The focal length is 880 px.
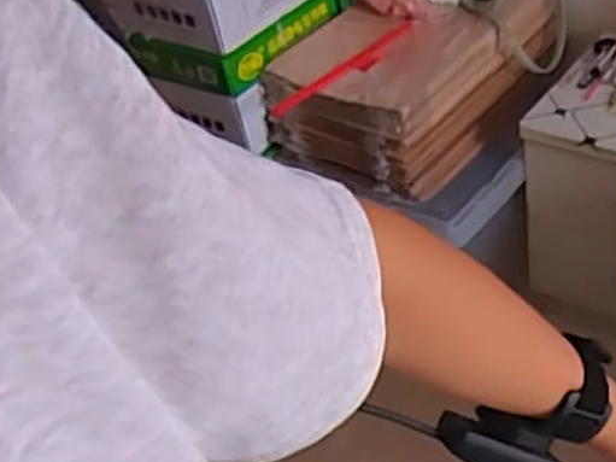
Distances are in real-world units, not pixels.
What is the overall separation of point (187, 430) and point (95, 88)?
4.33 inches

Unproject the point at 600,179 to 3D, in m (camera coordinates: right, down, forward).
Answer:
(0.515, -0.093, 1.488)

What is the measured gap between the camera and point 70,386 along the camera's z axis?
0.235 m

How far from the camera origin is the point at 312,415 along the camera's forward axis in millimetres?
317

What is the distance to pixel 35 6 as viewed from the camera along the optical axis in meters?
0.216

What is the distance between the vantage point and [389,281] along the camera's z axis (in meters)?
0.368

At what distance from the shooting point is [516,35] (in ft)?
5.592

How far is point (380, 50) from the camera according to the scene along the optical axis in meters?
1.621

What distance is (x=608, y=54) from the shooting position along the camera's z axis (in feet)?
5.288

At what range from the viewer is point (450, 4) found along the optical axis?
165.7cm

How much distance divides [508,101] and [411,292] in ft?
4.526

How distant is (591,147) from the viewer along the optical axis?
145.8cm

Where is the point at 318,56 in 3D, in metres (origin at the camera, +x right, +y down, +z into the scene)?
(0.033, -0.344, 1.806)

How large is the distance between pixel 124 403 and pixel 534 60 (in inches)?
62.47

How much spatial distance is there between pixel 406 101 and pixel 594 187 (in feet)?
1.202

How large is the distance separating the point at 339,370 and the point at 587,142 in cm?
125.0

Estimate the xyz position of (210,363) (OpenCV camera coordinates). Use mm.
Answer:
(-28, 40, 268)

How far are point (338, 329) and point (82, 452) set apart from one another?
0.312 ft
